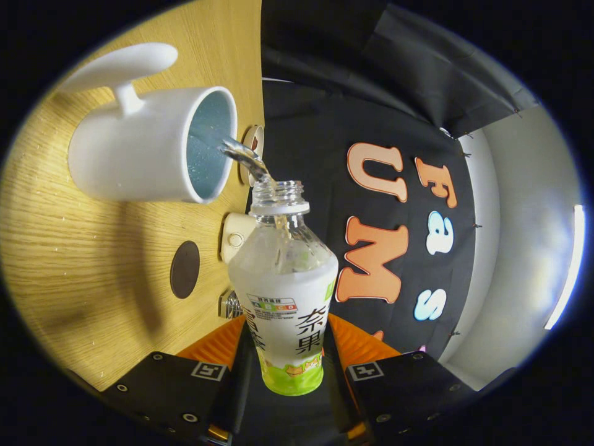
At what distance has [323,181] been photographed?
748 mm

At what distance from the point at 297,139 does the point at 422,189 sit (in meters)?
0.633

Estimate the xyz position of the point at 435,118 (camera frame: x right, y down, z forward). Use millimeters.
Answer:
(844, -736, 849)

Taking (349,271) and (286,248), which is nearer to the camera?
(286,248)

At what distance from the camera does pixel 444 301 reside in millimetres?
790

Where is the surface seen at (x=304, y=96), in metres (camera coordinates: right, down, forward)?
(0.040, -0.699, 0.800)

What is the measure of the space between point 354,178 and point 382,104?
590mm

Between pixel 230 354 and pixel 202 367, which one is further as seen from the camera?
pixel 230 354

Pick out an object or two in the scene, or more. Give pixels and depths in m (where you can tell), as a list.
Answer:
- dark coaster (185, 269)
- bench (75, 261)
- bottle (285, 290): 0.081 m
- cup (149, 148)

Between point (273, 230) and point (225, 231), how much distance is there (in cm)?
34.1

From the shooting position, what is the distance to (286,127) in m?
0.766

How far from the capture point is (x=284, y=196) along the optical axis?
0.092 m

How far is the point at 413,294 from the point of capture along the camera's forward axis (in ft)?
2.451

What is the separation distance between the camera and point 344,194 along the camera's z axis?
0.748 meters

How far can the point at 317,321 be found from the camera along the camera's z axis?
95mm

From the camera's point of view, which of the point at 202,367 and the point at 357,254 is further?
the point at 357,254

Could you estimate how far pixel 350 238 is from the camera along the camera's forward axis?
28.39 inches

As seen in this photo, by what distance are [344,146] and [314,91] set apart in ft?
1.305
